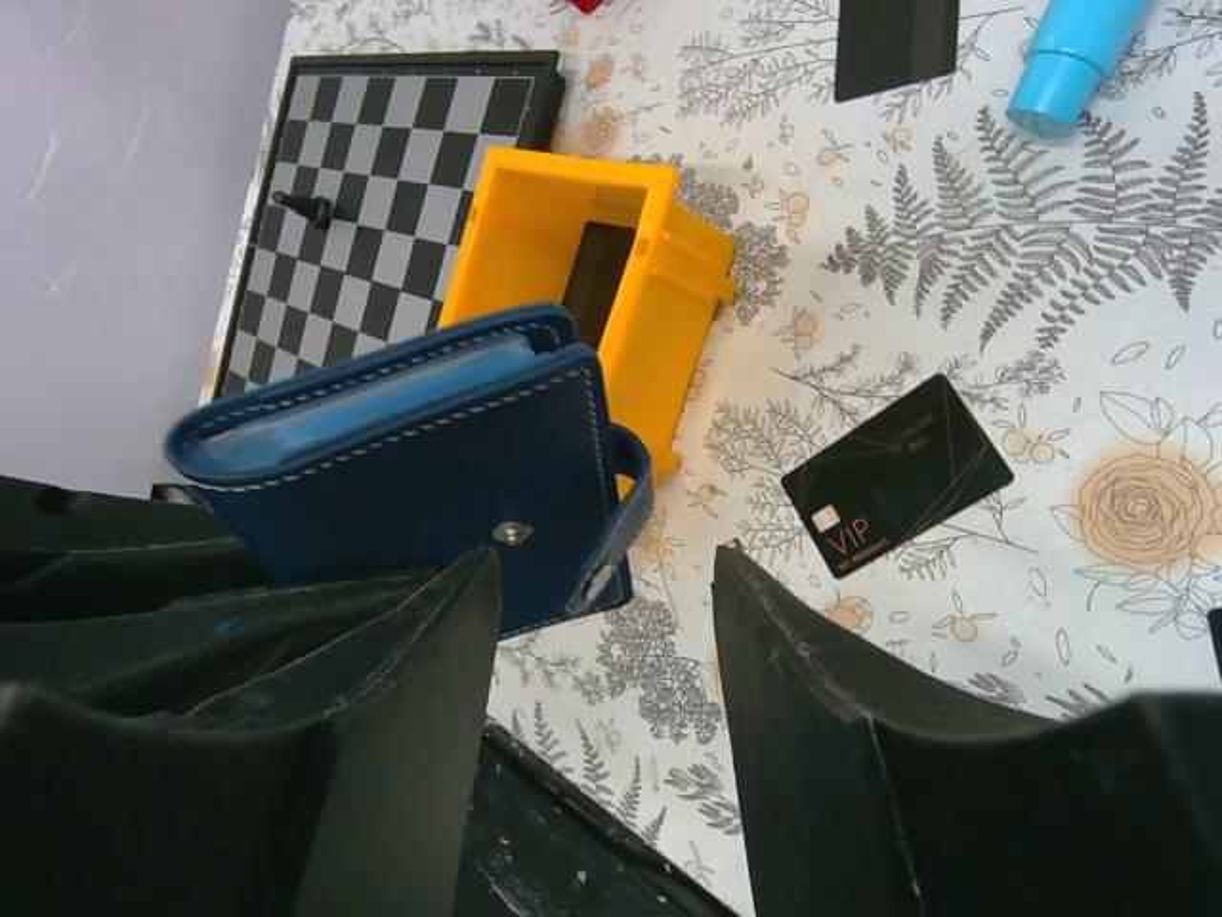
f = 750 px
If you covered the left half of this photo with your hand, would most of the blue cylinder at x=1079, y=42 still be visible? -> yes
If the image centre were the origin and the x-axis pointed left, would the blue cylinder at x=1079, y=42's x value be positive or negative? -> negative
